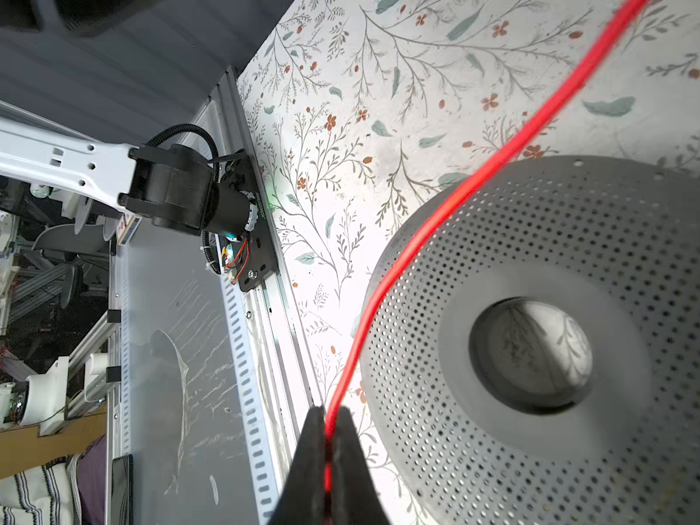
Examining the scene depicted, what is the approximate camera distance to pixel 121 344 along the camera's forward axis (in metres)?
0.608

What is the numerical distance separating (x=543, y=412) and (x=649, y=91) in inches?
7.96

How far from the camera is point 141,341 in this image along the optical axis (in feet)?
1.822

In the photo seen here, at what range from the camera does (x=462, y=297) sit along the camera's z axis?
17.9cm

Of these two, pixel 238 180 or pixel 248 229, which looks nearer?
pixel 248 229

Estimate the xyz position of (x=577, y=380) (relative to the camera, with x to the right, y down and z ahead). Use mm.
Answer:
(142, 69, 197)

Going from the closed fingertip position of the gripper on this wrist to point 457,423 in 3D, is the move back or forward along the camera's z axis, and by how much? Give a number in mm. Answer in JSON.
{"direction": "forward", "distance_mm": 77}

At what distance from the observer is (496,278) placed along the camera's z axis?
171mm

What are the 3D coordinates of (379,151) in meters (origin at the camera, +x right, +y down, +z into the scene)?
(0.030, -0.110, 0.310)

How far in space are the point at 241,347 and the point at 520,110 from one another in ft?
1.262

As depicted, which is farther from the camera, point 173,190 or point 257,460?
point 257,460

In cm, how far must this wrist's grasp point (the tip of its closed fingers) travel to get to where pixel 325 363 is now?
21.8

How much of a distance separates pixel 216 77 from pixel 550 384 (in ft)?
2.152

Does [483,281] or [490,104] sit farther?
[490,104]

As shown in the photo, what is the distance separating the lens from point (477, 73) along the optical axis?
0.867ft

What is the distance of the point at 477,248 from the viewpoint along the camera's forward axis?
17.8 centimetres

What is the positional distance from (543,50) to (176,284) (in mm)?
571

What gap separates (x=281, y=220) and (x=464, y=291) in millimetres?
266

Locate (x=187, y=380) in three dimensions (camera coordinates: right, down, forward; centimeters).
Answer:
(-25.2, 17.0, 44.3)

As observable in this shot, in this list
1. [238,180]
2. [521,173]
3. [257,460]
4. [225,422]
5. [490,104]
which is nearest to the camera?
[521,173]

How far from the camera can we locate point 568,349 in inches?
7.94

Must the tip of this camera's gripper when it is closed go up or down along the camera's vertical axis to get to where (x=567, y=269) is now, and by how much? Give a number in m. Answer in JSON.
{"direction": "up", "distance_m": 0.045}

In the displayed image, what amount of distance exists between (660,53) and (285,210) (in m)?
0.342

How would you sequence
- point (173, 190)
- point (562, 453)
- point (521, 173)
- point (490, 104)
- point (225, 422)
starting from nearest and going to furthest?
point (562, 453)
point (521, 173)
point (490, 104)
point (173, 190)
point (225, 422)

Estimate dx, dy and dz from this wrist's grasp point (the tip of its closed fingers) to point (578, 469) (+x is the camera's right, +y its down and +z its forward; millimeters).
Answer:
(109, 38, 46)

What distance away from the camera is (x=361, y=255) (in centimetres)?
30.3

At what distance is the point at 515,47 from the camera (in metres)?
0.250
